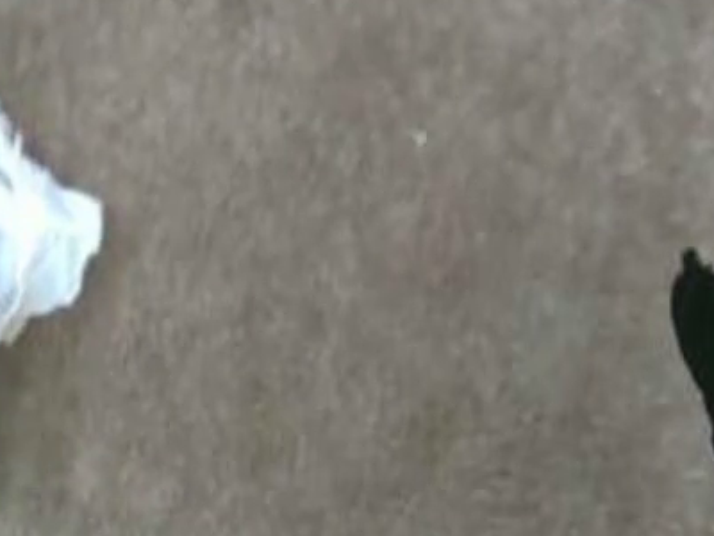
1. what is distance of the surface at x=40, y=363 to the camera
Roughly 24.4 cm.
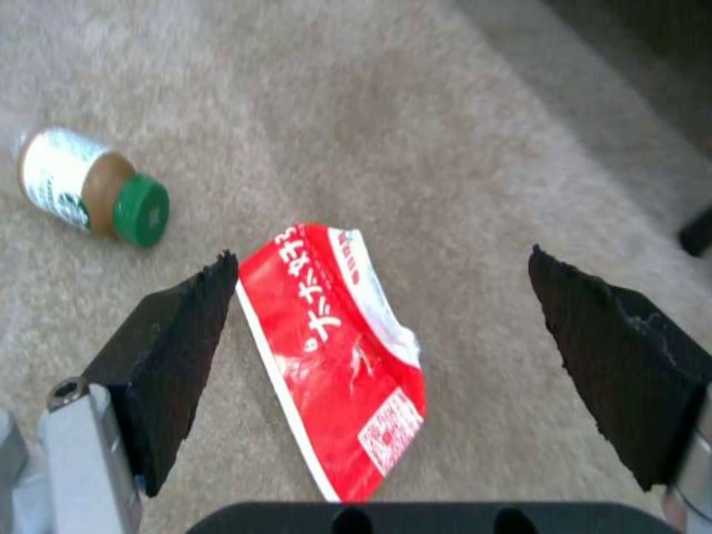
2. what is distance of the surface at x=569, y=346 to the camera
Roughly 10.5 cm.
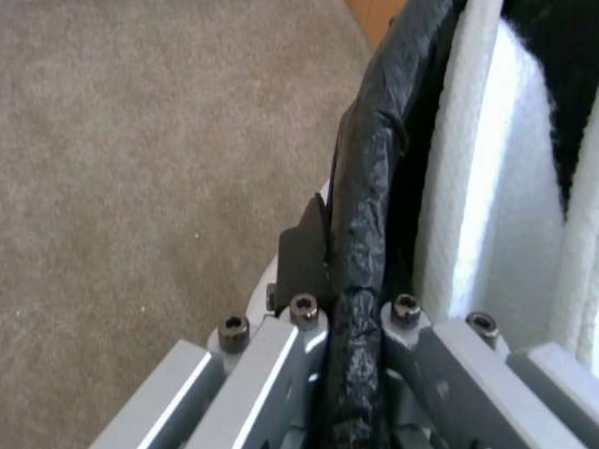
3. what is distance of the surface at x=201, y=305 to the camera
Roughly 45.2 cm.
